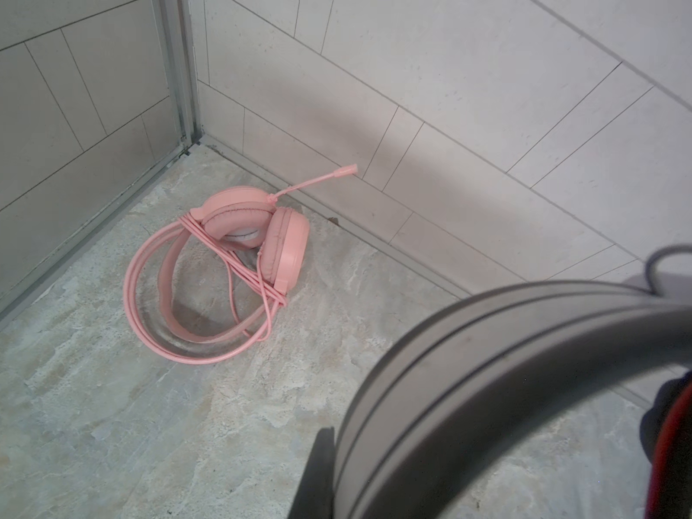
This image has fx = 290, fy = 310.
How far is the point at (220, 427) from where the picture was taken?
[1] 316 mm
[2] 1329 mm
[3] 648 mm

1

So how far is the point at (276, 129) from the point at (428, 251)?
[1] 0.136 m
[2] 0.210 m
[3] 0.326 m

3

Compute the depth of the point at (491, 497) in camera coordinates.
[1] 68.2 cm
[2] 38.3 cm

2

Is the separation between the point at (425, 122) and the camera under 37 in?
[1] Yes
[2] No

1

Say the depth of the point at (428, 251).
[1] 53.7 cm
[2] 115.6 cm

1

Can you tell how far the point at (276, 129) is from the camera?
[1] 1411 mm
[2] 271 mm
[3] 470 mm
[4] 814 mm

3

